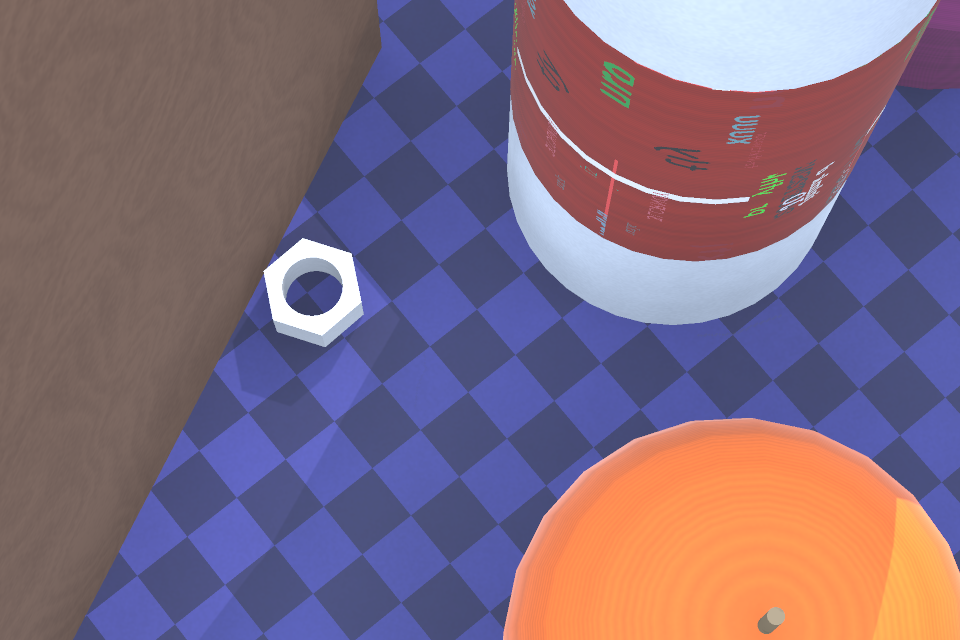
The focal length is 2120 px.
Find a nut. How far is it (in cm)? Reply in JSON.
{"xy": [299, 265], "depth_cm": 38.2}
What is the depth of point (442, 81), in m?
0.40
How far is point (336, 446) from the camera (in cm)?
37.9
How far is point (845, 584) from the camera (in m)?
0.31
